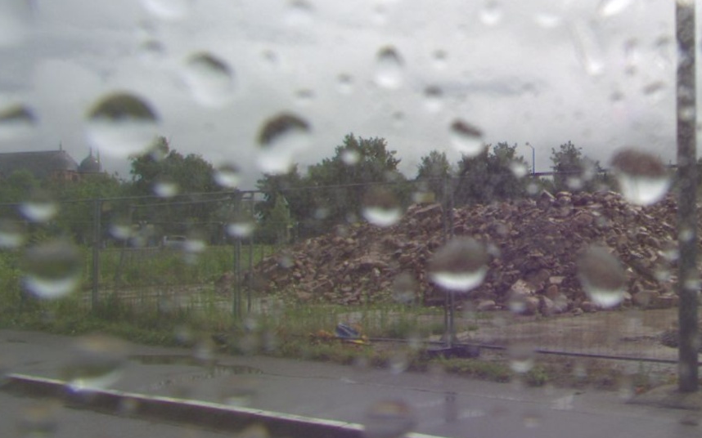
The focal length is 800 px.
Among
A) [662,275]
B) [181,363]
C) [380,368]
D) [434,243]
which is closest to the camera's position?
[380,368]

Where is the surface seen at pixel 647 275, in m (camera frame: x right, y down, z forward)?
(5.62, 1.05, 14.60)

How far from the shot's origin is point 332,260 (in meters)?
22.3

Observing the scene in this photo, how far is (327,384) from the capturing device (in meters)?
8.32

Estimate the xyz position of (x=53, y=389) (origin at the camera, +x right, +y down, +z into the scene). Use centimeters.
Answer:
(-302, 173, 925)

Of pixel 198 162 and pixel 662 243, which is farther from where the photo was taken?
pixel 198 162

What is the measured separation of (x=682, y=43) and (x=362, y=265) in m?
12.5

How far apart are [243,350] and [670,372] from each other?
545 centimetres

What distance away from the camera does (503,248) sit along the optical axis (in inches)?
641

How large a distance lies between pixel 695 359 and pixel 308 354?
4.99 meters

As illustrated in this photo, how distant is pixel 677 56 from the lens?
20.6 ft

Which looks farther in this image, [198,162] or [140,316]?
[198,162]

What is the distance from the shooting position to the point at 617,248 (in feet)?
50.8

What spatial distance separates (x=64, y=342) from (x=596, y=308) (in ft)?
27.8

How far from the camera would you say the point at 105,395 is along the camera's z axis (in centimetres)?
867

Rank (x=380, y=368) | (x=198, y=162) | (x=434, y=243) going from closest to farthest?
(x=380, y=368)
(x=434, y=243)
(x=198, y=162)

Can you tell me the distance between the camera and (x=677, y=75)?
6394 millimetres

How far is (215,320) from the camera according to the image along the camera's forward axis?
39.6 ft

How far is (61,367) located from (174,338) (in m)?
1.65

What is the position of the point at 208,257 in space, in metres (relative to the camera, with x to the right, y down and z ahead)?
(-4.92, 1.36, 30.54)

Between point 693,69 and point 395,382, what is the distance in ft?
13.7

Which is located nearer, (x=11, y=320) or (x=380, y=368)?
(x=380, y=368)

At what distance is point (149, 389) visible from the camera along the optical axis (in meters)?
8.81
